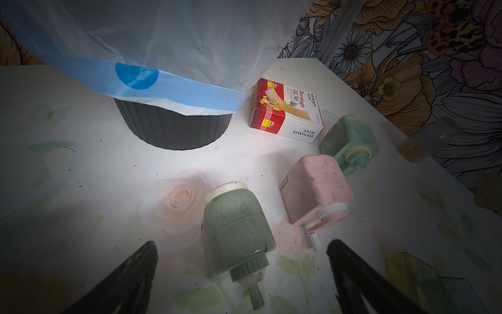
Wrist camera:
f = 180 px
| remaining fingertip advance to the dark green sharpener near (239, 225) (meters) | 0.044 |
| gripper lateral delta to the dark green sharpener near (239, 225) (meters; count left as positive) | 0.005 |
